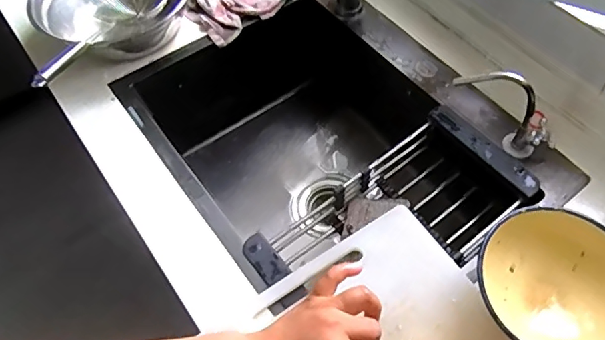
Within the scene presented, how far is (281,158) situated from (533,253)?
476 millimetres

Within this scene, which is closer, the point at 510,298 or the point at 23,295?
the point at 510,298

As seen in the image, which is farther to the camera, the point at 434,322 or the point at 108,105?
the point at 108,105

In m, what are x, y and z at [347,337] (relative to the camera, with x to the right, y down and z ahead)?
(0.036, 0.128, 0.385)

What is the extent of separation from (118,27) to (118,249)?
95.9 centimetres

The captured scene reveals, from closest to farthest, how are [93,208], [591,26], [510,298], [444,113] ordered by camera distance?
[510,298], [591,26], [444,113], [93,208]

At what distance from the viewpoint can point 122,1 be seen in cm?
85.7

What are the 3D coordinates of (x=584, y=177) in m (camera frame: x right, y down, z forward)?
(0.374, 0.009, 0.628)

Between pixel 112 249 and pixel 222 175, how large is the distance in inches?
33.02

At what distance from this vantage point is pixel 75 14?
80.4 centimetres

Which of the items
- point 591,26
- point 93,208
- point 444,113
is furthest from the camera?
point 93,208

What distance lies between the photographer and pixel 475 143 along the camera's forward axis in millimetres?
674

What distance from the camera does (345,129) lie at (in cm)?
108.3

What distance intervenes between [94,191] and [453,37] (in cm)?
117.0

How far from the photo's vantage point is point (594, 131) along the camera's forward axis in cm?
65.4

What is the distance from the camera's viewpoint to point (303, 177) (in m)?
0.891

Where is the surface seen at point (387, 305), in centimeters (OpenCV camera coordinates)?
(9.6, 14.9, 54.9)

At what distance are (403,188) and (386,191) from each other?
2.7 centimetres

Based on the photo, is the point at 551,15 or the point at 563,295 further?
the point at 551,15

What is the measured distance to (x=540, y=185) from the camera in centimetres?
62.7

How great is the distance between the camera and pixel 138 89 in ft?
2.506

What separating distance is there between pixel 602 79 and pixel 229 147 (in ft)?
1.980

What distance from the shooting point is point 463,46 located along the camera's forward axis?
2.549 ft
